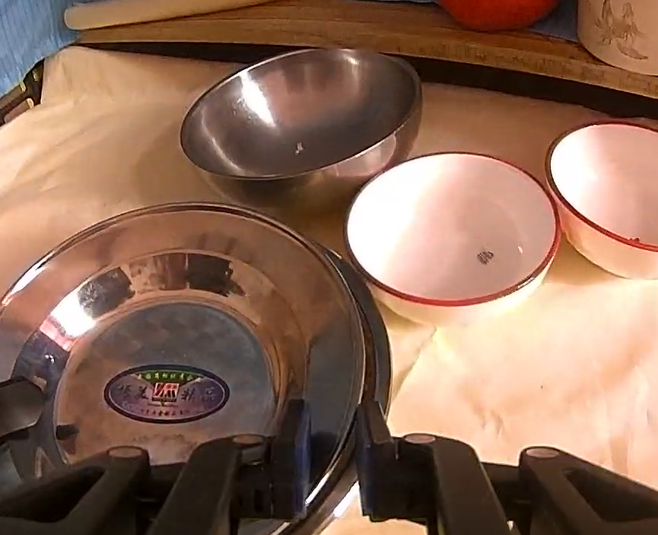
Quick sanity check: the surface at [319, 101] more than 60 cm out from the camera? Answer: nope
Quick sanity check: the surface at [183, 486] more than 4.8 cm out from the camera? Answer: yep
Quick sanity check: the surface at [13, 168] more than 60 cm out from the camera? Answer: nope
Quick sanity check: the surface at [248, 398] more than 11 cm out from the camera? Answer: yep
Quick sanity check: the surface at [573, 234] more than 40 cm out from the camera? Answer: nope
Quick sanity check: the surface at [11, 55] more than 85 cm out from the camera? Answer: nope
